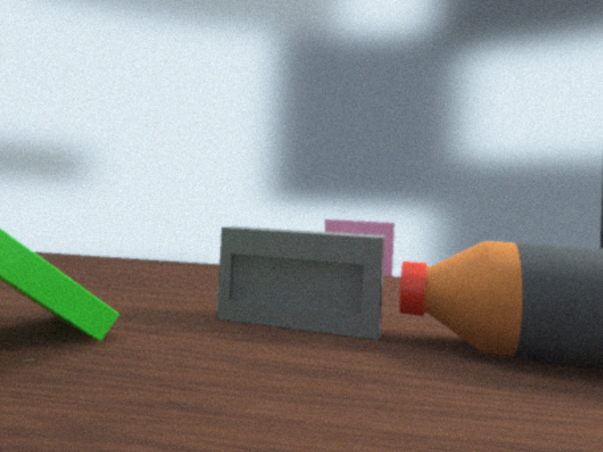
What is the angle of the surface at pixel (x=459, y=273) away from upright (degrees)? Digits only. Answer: 31
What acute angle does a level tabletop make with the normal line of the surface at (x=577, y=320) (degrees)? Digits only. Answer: 4
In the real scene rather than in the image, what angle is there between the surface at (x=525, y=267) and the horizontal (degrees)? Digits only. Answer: 48
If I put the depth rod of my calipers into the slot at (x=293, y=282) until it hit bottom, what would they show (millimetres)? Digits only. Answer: 5
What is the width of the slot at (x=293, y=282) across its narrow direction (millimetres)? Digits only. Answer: 29
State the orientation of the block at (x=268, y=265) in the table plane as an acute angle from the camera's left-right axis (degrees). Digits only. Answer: 12
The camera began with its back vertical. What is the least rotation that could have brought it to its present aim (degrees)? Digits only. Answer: 2
